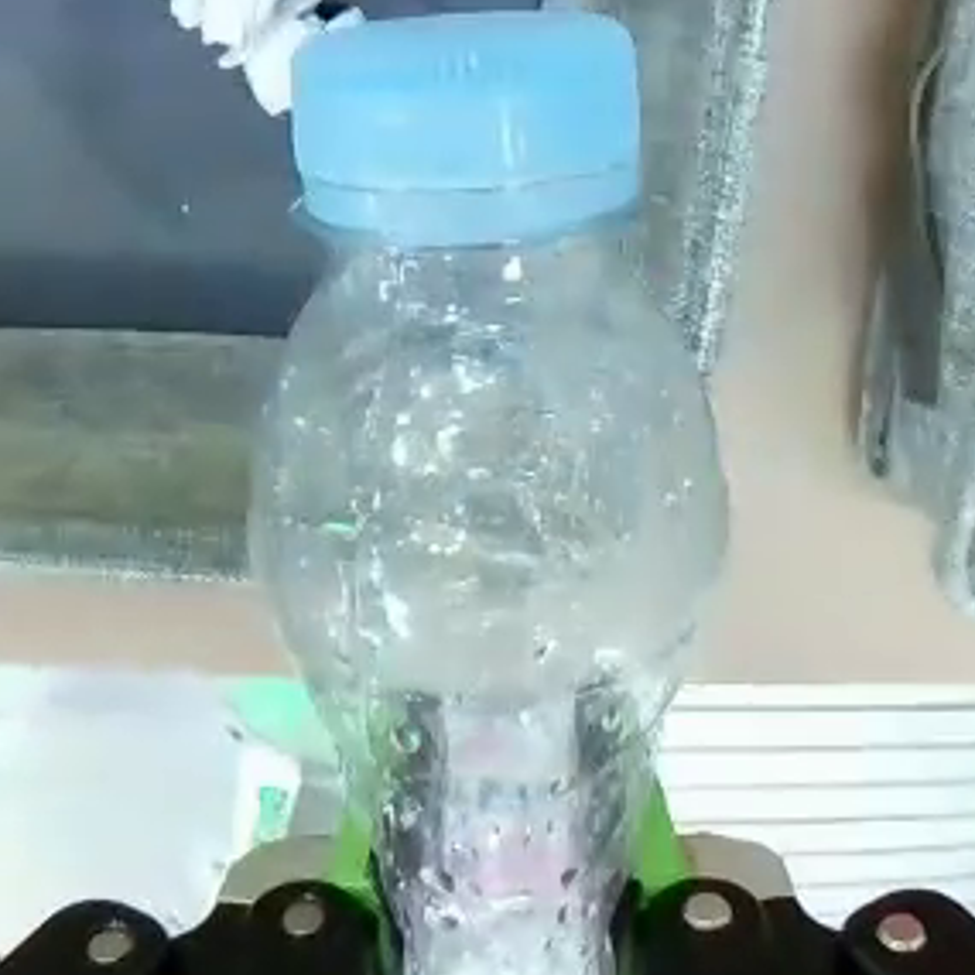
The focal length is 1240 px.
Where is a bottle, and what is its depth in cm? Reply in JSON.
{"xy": [487, 508], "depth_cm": 9.5}
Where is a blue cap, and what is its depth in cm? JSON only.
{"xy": [449, 131], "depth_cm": 9.4}
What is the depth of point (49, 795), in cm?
54.6
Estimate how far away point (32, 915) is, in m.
0.483
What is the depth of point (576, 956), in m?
0.112
